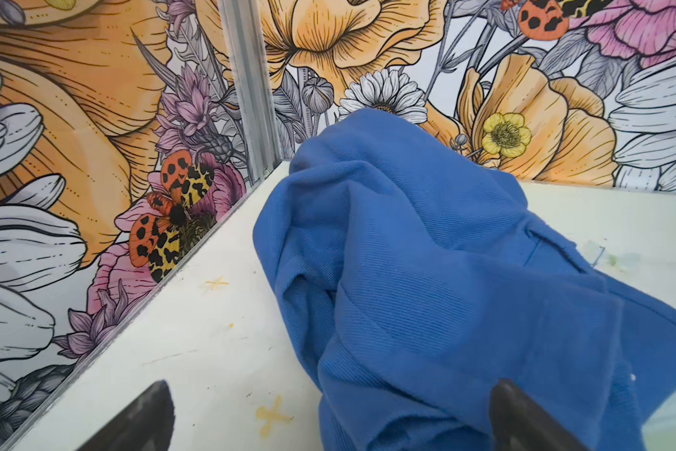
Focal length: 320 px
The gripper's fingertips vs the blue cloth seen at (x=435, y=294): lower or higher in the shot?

Lower.

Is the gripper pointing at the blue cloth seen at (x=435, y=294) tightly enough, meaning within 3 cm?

No.

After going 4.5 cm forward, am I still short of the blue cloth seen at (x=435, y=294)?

Yes.

